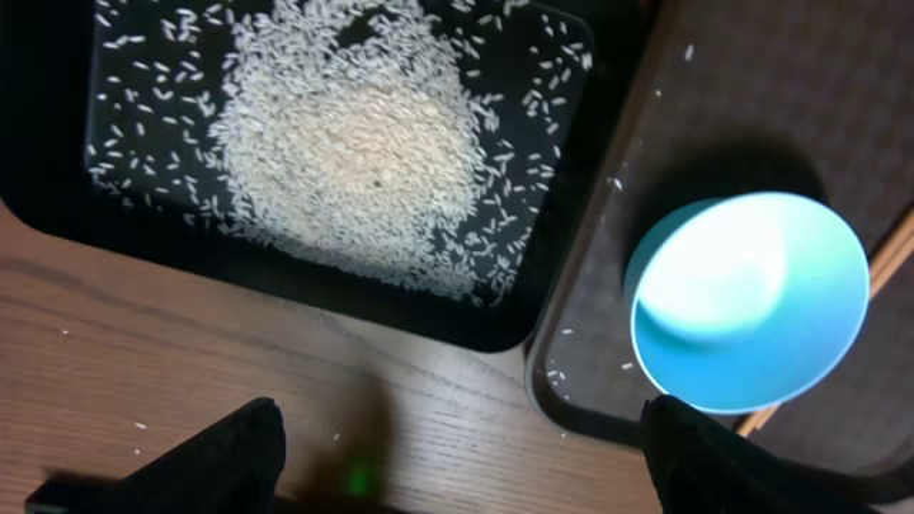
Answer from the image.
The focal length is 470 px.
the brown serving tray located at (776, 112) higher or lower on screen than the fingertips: higher
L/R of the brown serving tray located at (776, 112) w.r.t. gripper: right
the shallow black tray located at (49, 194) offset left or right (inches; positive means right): -8.4
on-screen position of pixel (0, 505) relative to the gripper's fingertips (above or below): below
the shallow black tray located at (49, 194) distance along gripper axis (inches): 6.2
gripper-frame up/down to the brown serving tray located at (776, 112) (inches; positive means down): -1.3
